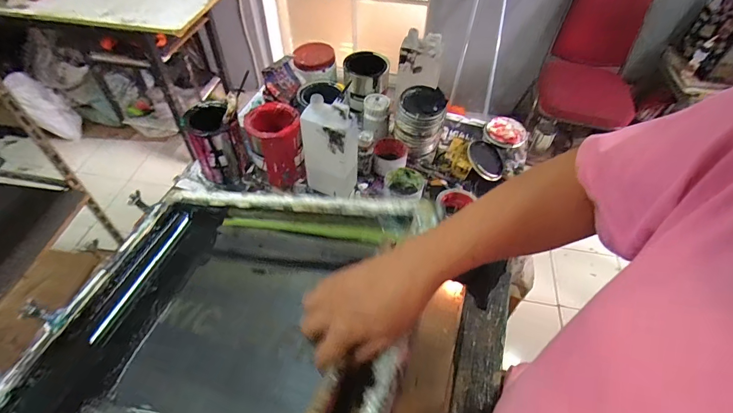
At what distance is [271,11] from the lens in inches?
86.75

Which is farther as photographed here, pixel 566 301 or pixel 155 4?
pixel 155 4

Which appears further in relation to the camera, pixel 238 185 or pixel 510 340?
pixel 510 340

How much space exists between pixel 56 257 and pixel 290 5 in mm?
1809

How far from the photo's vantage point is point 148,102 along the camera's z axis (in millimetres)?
1957

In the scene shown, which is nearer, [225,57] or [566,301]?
[566,301]

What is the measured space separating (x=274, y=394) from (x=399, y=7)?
2063 millimetres

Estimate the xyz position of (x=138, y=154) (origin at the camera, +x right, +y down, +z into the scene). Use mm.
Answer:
(-1260, -284, 2053)

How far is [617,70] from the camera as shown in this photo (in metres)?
1.88

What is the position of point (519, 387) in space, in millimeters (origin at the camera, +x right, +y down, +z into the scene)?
(146, 173, 355)

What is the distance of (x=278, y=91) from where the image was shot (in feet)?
2.65

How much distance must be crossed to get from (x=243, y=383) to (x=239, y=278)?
0.17 m

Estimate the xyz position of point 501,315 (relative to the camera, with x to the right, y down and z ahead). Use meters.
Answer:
(0.246, 0.197, 0.678)

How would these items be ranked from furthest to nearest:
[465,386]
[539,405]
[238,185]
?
[238,185] → [465,386] → [539,405]

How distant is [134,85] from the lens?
1.92 m

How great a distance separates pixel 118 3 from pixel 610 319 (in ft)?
7.39

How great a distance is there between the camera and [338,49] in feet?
7.89

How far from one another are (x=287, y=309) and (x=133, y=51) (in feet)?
5.20

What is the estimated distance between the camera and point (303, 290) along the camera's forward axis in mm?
542

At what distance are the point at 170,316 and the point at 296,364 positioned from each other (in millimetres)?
240

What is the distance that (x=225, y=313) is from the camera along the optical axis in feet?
1.82

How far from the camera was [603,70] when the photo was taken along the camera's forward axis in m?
1.88

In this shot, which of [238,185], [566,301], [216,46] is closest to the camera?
[238,185]
